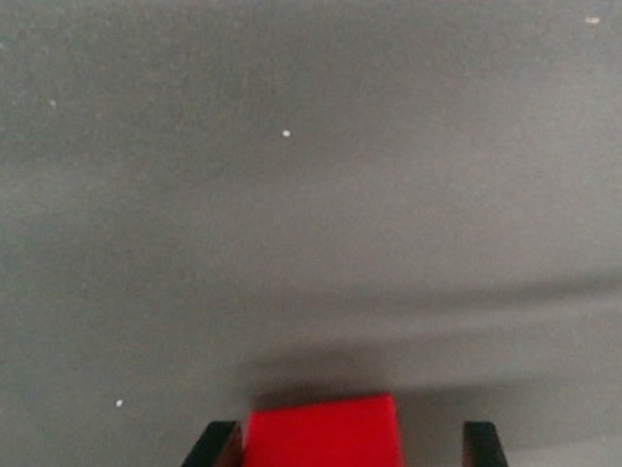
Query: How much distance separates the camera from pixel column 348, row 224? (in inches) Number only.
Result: 5.4
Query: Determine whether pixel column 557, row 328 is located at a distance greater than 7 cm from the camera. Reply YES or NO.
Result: YES.
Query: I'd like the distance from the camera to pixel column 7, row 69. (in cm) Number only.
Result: 12.6
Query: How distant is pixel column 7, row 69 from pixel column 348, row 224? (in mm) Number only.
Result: 68
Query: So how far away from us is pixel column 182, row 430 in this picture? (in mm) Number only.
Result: 165
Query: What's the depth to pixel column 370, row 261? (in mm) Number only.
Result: 142
